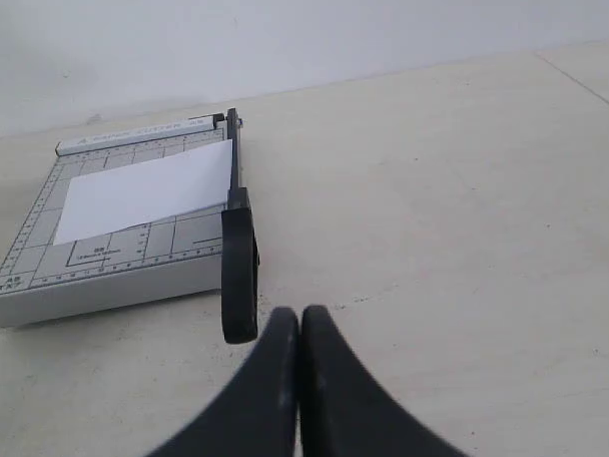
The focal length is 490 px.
<question>I need to know which of the paper at pixel (143, 189) and the blade handle at pixel (238, 273) is farther from the camera.</question>
<answer>the paper</answer>
<question>For this image, determine the depth of pixel (370, 116). Give it in mm.</question>
<answer>~567 mm</answer>
<question>Give the depth of the board at pixel (103, 281) relative to the camera. Give it in mm.</question>
<answer>~353 mm</answer>
<question>Which sits further from the lens, pixel (247, 296) or pixel (437, 444)?</question>
<answer>pixel (247, 296)</answer>
<question>What is the Euclidean distance between the blade handle at pixel (238, 273) and the board at pixel (103, 281), in mm?</question>
<answer>~126 mm</answer>
